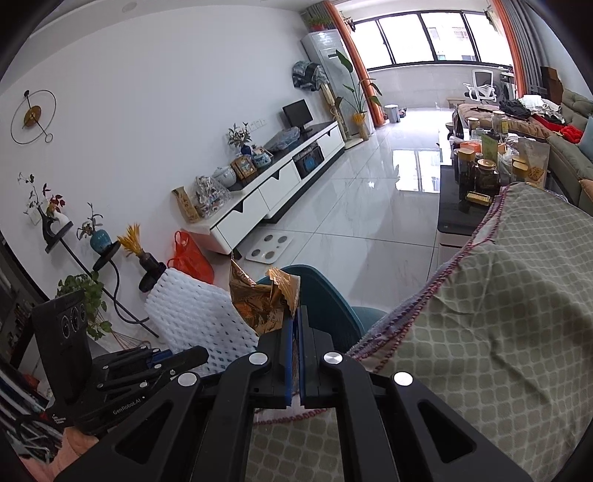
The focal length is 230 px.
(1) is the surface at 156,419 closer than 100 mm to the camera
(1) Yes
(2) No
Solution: 1
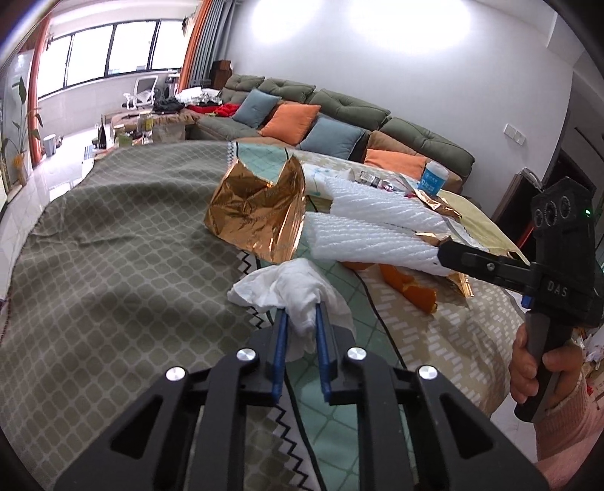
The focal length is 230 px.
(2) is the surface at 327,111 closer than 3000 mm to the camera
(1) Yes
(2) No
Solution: 1
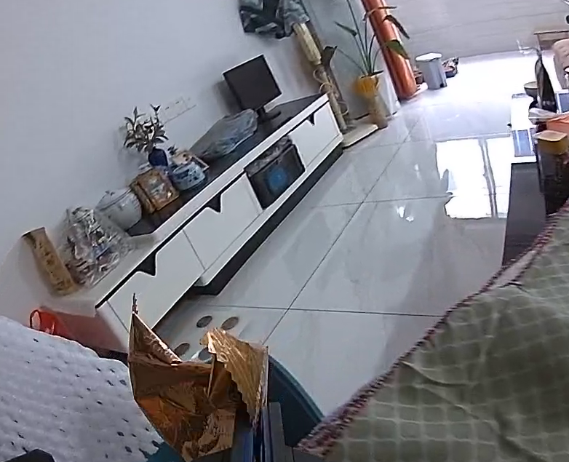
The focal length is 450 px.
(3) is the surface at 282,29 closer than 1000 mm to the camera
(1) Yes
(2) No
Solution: 2
